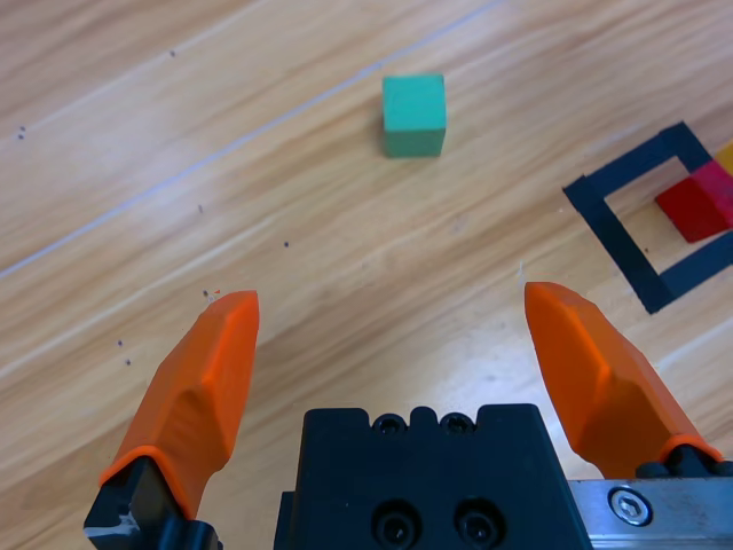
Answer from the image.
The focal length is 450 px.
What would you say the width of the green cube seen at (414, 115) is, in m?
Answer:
0.041 meters
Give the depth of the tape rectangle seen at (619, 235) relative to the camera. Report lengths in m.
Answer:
0.309 meters
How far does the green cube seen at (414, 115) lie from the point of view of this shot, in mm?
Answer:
291 millimeters
